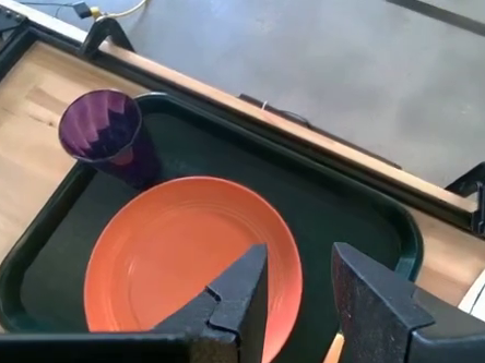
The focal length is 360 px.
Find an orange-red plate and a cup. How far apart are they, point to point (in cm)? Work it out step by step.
Orange-red plate: pixel (191, 224), depth ≈ 45.4 cm
Cup: pixel (104, 135), depth ≈ 42.8 cm
Offset in the image plane ≈ 14.9 cm
Depth offset = 45.4 - 42.8 = 2.6 cm
Distance = √(offset in the image plane² + depth offset²) = √(14.9² + 2.6²) = 15.1 cm
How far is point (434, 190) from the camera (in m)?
0.459
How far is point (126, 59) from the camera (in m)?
0.527
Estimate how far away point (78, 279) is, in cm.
44.0
